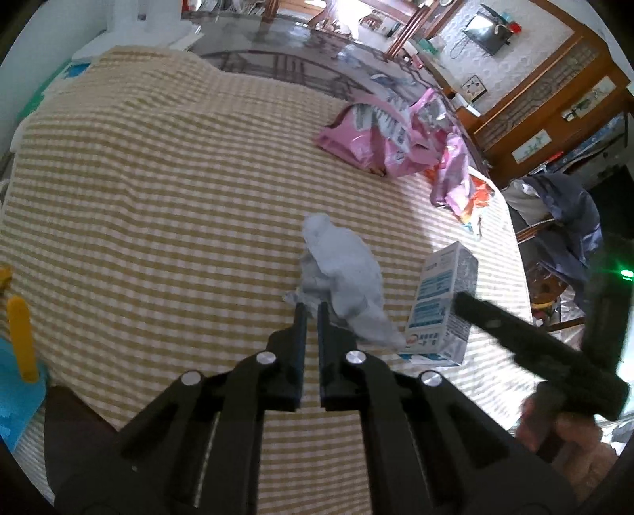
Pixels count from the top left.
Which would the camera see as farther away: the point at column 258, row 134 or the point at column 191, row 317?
The point at column 258, row 134 is farther.
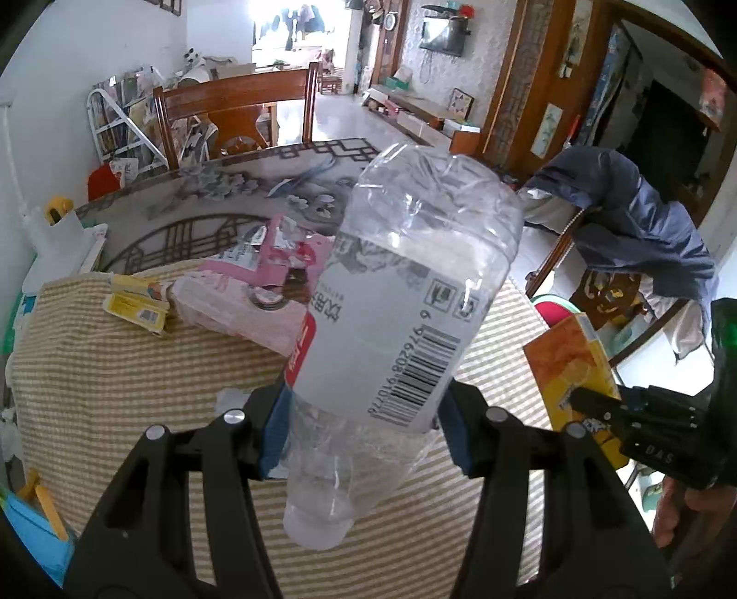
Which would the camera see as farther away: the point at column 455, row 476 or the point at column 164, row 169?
The point at column 164, row 169 is farther.
